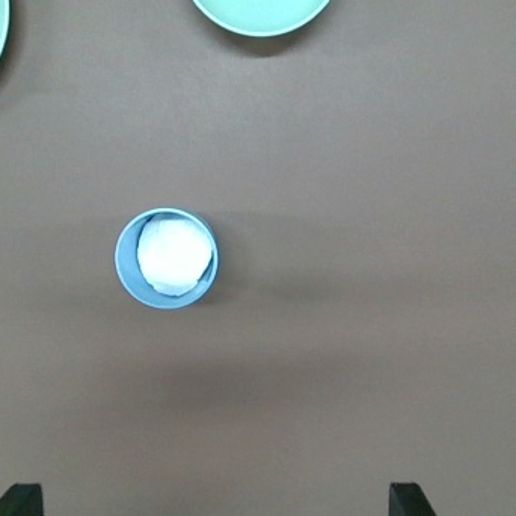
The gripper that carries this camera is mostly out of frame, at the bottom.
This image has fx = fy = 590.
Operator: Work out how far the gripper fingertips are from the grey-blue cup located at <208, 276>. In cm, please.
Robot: 34.7 cm
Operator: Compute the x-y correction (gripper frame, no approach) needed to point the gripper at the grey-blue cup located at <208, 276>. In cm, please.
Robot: left 3.0 cm; up 3.1 cm
